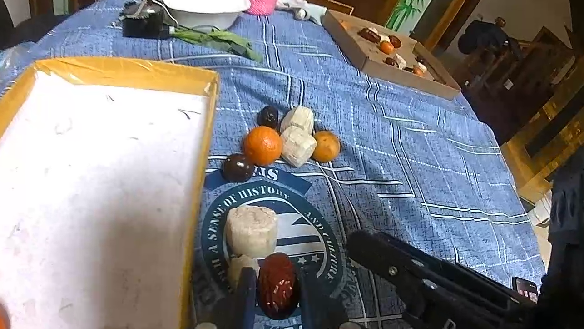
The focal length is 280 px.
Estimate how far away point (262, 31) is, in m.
0.412
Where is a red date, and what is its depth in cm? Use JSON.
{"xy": [276, 291], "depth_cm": 11.2}
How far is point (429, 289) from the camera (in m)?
0.091
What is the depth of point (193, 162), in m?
0.238
